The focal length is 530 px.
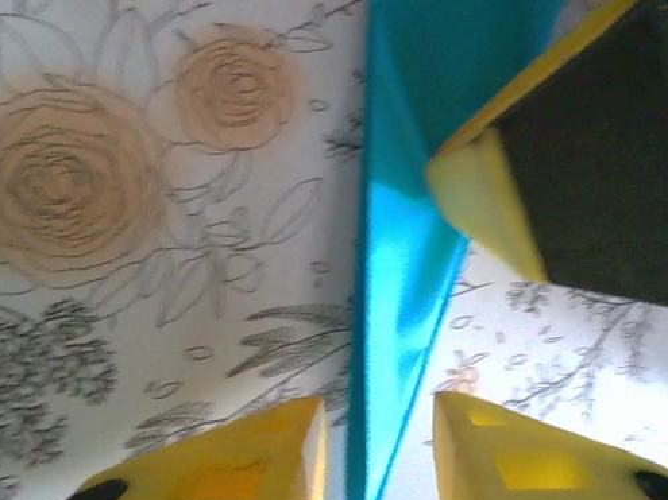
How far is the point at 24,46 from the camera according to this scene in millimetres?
110

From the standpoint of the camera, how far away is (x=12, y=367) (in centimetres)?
11.1

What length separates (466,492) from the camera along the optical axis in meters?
0.065

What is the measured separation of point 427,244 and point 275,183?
0.141 feet

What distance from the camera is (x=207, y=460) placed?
0.074m

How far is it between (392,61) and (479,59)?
0.091ft

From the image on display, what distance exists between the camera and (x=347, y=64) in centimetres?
13.3

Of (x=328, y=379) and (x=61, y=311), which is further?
(x=328, y=379)

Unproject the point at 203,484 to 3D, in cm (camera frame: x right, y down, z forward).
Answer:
(-1.8, 3.2, 7.5)

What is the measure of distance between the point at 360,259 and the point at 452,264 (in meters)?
0.027

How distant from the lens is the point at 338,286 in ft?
0.441

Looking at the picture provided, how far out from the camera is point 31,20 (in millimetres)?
110

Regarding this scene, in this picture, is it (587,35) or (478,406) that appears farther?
(587,35)

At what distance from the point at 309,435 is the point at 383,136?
0.081 meters

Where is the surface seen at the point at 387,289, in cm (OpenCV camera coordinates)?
(1.4, 1.0, 13.6)

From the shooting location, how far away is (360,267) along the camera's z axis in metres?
0.135

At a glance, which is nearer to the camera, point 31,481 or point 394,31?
point 31,481

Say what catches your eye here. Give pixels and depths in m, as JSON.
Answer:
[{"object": "paper", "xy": [460, 24], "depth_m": 0.142}]
